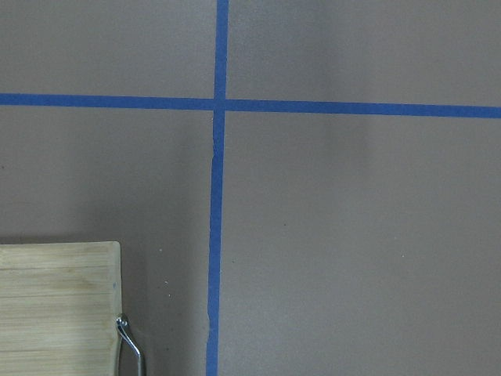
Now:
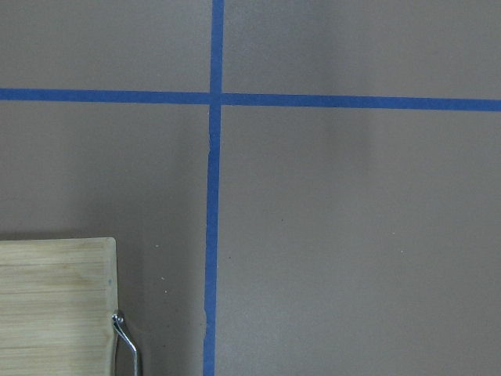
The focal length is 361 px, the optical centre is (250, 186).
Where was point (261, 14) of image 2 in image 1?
[265, 21]
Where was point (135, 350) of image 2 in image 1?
[138, 353]
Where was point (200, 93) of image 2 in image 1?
[205, 99]
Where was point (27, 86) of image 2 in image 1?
[33, 91]
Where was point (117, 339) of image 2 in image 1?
[121, 342]
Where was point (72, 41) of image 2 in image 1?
[78, 48]
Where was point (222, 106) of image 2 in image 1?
[226, 112]
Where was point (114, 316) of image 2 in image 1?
[118, 319]
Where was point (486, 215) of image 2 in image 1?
[486, 220]
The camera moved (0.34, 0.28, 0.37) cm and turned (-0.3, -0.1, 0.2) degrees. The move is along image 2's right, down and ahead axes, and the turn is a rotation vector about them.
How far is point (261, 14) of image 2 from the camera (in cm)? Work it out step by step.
In image 1: (265, 21)
Lens distortion: small
With the camera's turn undone = (265, 21) rotated by (0.3, 0.1, -0.2) degrees = (265, 19)
Parallax in y = 19 - 14 = 5 px, too small to triangulate
Estimated depth: about 31.6 cm
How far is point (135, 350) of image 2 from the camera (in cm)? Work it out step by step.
In image 1: (138, 353)
Lens distortion: small
With the camera's turn undone = (138, 353) rotated by (0.3, 0.1, -0.2) degrees = (140, 351)
Parallax in x = 140 - 135 = 5 px, too small to triangulate
Estimated depth: about 30.3 cm
